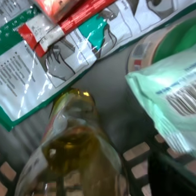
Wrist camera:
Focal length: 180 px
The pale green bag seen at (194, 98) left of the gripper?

No.

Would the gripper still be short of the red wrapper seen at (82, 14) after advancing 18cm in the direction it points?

No.

